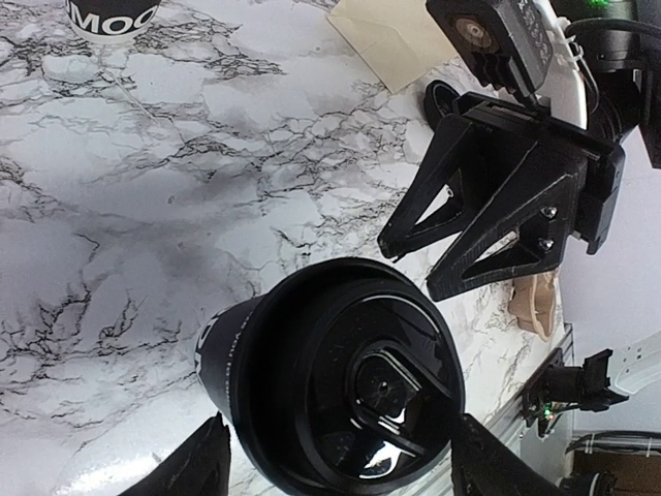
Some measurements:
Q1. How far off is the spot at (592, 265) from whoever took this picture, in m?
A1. ~0.601 m

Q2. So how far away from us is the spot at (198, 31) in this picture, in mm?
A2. ~211 mm

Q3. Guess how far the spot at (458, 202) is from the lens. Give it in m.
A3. ~0.187 m

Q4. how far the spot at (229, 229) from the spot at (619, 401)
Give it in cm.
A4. ~55.4 cm

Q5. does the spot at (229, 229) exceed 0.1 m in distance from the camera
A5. yes

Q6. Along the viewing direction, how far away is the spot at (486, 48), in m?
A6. ~0.108 m

